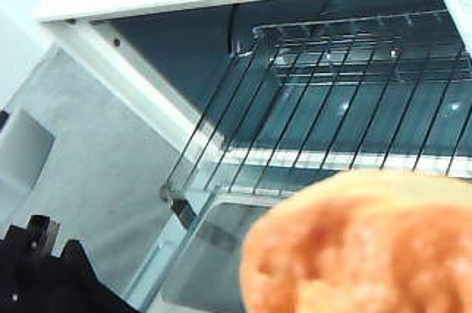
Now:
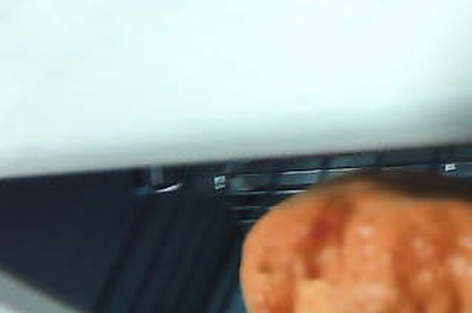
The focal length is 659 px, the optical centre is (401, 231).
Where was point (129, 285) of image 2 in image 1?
[220, 105]
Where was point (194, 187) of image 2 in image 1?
[257, 59]
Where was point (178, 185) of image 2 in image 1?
[250, 52]
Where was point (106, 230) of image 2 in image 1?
[211, 72]
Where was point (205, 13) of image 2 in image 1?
out of view
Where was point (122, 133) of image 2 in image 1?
out of view
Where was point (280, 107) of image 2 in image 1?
out of view
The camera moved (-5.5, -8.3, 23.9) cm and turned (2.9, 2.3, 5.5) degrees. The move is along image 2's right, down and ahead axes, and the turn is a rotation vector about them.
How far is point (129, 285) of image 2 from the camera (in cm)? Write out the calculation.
In image 1: (220, 105)
Lens distortion: small
Corrected for the turn = (220, 105) rotated by (-2.9, -2.3, -5.5) degrees = (183, 157)
Disparity in y = 157 - 285 = -128 px
Pixels from centre = 157 - 231 = -74 px
Depth = (focal length · move down - pixels from centre · move ahead) / disparity = (659 · (-8.3) - (-74) · 23.9) / (-128) = (-5469.7 - (-1768.6)) / (-128) = -3701.1 / (-128) = 28.9 cm
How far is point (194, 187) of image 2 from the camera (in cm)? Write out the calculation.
In image 1: (257, 59)
Lens distortion: small
Corrected for the turn = (257, 59) rotated by (-2.9, -2.3, -5.5) degrees = (217, 108)
Disparity in y = 108 - 187 = -79 px
Pixels from centre = 108 - 231 = -123 px
Depth = (focal length · move down - pixels from centre · move ahead) / disparity = (659 · (-8.3) - (-123) · 23.9) / (-79) = (-5469.7 - (-2939.7)) / (-79) = -2530 / (-79) = 32.0 cm
